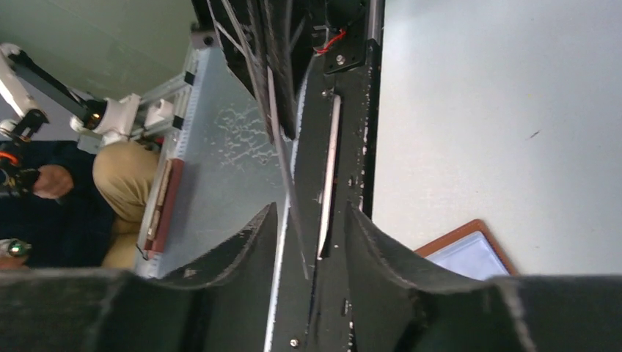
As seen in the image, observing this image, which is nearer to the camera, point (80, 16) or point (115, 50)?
point (80, 16)

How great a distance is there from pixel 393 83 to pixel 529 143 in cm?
18.1

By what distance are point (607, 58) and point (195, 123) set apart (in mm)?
692

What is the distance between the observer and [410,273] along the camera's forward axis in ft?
0.24

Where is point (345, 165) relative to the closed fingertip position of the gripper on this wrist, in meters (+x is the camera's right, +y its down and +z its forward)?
(0.044, -0.031, 0.275)

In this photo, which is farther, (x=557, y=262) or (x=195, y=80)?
(x=195, y=80)

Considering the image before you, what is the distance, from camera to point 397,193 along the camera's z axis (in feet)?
1.21

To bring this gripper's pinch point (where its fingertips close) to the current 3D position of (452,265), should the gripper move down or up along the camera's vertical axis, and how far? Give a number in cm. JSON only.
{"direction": "down", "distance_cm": 6.8}

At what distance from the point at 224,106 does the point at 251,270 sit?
629 millimetres

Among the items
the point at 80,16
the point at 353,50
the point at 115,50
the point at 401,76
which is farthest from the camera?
the point at 115,50

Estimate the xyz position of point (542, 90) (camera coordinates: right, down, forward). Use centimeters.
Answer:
(22.3, -8.4, 30.6)

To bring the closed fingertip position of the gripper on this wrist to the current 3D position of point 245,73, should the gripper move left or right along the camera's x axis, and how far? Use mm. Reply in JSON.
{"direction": "left", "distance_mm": 36}

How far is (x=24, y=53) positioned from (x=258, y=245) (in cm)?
108.6

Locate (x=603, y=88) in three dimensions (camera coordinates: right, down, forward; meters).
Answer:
(0.256, -0.078, 0.276)

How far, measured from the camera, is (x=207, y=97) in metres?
0.72

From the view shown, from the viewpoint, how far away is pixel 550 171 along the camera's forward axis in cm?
28.3

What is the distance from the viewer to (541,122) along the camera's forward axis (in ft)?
0.98

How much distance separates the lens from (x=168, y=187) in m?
0.67

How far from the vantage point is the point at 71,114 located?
90.1 centimetres

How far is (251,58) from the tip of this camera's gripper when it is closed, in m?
0.07

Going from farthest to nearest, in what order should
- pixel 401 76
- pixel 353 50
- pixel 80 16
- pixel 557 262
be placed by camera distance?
pixel 80 16 > pixel 353 50 > pixel 401 76 > pixel 557 262

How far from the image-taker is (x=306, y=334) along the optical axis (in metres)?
0.38

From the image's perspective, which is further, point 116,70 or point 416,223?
point 116,70

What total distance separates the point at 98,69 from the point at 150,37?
14.27 inches

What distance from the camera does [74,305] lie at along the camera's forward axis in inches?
1.21

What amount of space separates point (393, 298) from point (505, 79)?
352 millimetres

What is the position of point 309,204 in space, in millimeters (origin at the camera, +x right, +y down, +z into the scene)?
(-5, 40, 439)
